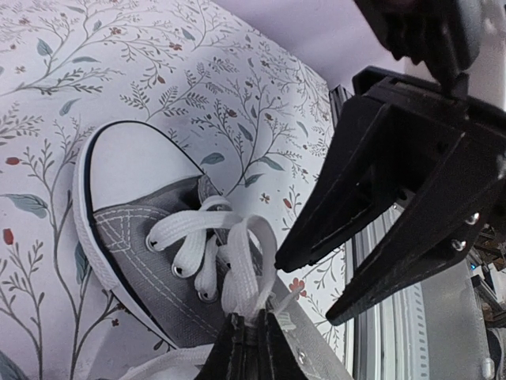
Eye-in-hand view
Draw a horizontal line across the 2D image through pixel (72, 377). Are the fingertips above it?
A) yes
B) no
A) yes
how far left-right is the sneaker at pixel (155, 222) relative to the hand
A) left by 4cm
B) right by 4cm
A) left by 4cm
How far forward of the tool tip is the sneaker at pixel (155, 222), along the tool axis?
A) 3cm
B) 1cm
A) 3cm
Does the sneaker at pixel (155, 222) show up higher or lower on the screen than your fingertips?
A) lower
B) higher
B) higher
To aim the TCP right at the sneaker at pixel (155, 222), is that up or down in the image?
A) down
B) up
B) up
